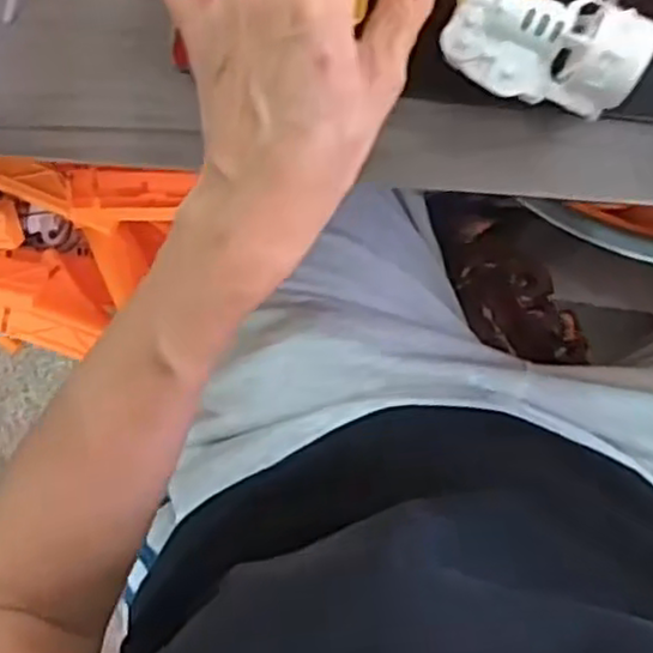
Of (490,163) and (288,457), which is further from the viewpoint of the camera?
(288,457)

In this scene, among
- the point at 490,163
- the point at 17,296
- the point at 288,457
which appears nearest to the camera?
the point at 490,163

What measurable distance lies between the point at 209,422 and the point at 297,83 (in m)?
0.242

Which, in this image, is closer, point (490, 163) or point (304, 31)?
point (304, 31)

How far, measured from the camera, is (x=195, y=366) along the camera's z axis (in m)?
0.295

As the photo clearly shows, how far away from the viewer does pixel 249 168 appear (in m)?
0.273

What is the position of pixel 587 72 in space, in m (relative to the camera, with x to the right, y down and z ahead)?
(0.096, -0.094, 0.295)

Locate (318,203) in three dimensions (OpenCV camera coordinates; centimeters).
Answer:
(-0.3, -4.4, 27.9)

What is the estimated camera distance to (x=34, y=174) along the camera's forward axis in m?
0.491

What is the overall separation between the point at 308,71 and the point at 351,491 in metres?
0.244

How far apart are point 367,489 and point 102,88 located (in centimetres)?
24.4

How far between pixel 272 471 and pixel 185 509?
55mm

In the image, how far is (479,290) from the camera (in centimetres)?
55.0

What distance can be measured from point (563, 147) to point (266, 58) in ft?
0.484

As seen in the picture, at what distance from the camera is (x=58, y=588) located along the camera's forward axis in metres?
0.324

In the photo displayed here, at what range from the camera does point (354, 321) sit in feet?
1.518

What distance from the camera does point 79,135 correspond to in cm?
34.7

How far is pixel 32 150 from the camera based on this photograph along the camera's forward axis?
1.128ft

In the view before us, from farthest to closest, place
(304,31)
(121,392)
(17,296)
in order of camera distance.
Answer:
(17,296)
(121,392)
(304,31)

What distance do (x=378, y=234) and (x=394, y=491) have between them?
164 millimetres

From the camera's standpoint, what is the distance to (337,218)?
1.675 ft

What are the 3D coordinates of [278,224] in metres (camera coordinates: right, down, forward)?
(-0.017, -0.036, 0.278)
